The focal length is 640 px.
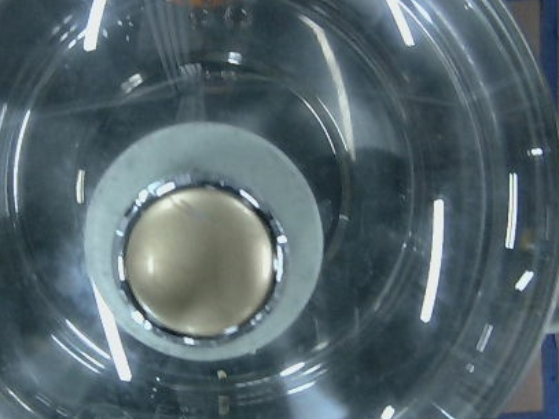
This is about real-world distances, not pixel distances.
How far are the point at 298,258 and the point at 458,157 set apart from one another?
98 millimetres

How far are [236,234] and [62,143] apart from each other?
6.53 inches

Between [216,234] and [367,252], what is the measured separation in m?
0.160

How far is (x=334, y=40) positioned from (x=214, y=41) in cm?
5.5

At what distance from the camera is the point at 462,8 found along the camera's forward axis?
0.719 ft

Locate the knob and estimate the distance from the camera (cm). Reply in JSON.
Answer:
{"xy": [201, 261], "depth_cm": 15.8}

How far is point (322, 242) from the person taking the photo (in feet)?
0.620

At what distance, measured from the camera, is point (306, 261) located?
187 millimetres

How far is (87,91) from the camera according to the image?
0.947ft

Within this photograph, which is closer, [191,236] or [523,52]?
[191,236]

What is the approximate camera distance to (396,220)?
0.982 ft

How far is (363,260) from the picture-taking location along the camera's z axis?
1.007 ft

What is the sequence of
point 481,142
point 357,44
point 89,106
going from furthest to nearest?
point 89,106, point 357,44, point 481,142

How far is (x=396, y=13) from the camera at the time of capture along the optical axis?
23.8 centimetres

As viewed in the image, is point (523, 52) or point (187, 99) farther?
point (187, 99)

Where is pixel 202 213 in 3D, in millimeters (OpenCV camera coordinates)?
(-19, 1, 158)

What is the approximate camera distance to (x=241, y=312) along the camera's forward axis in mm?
161

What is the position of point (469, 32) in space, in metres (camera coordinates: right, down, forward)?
(0.063, -0.060, 0.221)
